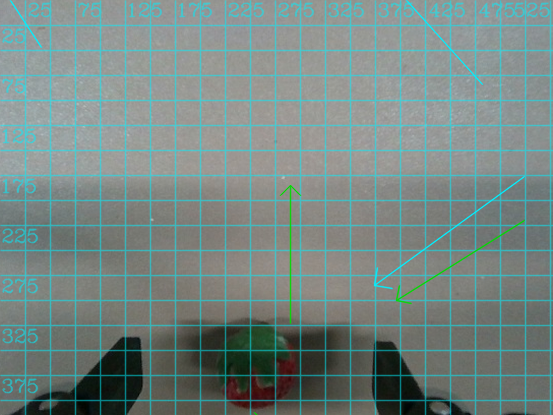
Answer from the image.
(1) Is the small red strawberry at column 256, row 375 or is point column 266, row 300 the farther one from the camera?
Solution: point column 266, row 300
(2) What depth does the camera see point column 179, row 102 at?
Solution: around 0.155 metres
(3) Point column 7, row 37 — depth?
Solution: around 0.151 metres
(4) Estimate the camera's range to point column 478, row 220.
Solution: around 0.160 metres
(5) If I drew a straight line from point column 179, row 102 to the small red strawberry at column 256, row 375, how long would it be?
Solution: around 0.107 metres
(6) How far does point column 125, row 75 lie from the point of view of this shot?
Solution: around 0.153 metres
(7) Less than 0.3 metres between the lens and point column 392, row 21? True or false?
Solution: true
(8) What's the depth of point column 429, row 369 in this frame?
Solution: around 0.167 metres
